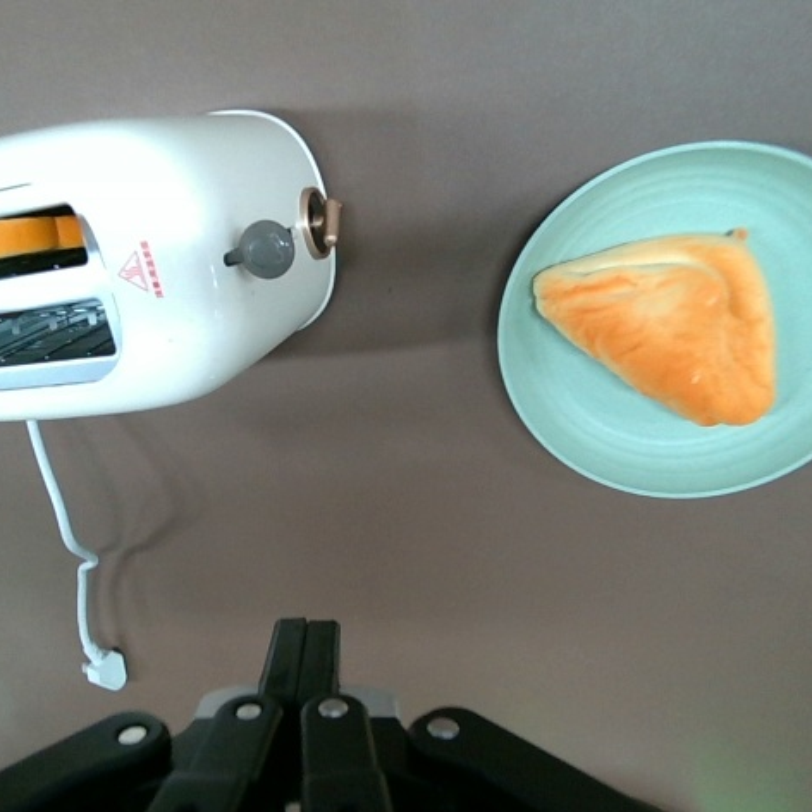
Width of the small grey knob seen at (260,252) please. (Unit: cm)
=> 2.3
